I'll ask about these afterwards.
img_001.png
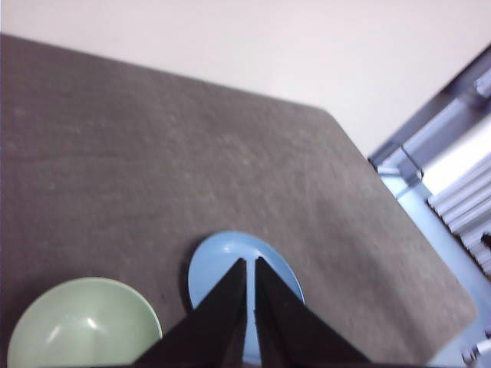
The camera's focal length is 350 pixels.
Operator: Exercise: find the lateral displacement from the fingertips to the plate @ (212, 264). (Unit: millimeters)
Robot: 60 mm to the left
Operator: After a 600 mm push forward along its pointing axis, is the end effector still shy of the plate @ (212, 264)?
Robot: no
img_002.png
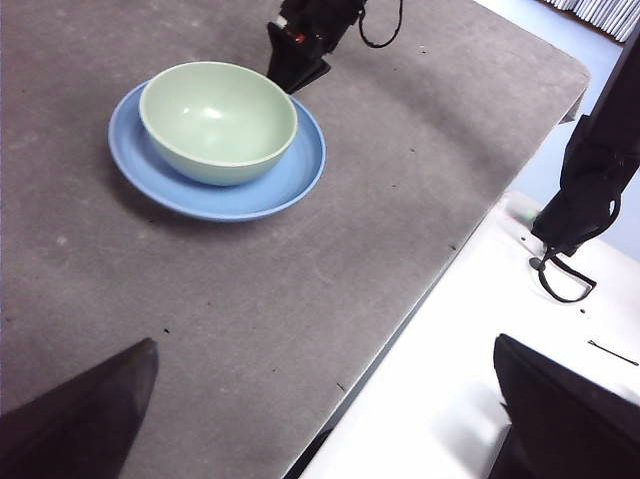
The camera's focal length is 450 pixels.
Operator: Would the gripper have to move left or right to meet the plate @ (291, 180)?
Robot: left
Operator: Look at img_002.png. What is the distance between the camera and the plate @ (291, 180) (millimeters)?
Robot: 485 mm
